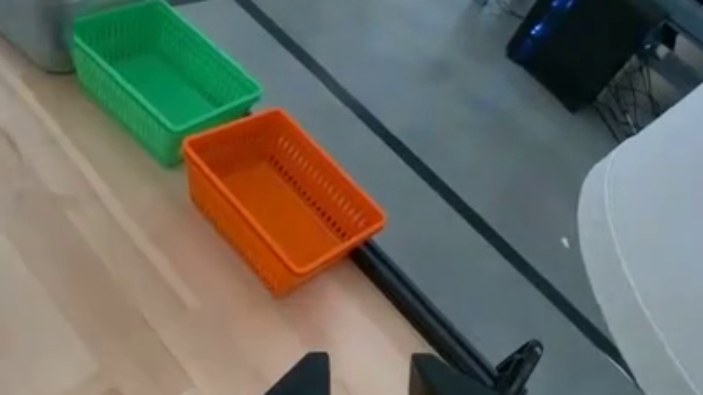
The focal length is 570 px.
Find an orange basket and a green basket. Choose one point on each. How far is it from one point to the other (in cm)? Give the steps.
Orange basket: pixel (282, 201), depth ≈ 54.4 cm
Green basket: pixel (164, 81), depth ≈ 57.6 cm
Offset in the image plane ≈ 17.5 cm
Depth offset = 57.6 - 54.4 = 3.2 cm
Straight-line distance = √(offset in the image plane² + depth offset²) = √(17.5² + 3.2²) = 17.8 cm
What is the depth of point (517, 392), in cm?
48.8
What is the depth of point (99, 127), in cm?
52.6
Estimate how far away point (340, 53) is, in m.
2.215
